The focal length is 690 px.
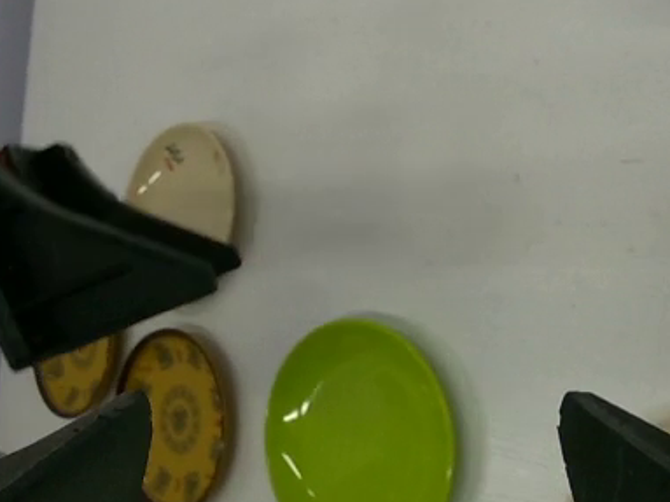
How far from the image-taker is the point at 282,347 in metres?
0.49

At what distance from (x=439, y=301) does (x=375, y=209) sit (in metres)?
0.08

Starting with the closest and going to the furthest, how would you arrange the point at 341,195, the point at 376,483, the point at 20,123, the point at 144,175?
the point at 376,483 < the point at 341,195 < the point at 144,175 < the point at 20,123

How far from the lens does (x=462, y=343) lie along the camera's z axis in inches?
15.36

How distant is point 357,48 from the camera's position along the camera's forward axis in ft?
1.57

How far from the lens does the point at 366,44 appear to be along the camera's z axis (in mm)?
472

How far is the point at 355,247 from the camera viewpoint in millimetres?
454

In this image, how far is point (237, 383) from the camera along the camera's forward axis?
0.51 meters

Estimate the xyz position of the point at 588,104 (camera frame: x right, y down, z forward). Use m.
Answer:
(0.133, -0.077, 0.361)

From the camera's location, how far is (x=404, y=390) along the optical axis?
1.333ft

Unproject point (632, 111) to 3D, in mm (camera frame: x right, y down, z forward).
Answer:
(149, -70, 345)

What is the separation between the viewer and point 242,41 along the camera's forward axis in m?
0.56

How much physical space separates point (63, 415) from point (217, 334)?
0.726 feet

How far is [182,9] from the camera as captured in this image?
0.63 meters

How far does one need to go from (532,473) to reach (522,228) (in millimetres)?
131

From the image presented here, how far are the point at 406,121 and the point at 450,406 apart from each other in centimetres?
18.0

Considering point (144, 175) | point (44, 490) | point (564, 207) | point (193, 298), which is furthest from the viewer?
point (144, 175)

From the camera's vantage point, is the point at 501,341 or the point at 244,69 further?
the point at 244,69

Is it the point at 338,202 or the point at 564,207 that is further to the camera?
the point at 338,202

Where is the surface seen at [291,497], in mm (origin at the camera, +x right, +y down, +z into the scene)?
(-29, 163, 446)

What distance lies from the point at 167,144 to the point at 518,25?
0.32 m

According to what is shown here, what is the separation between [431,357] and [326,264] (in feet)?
0.35

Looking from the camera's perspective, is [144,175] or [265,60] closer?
[265,60]
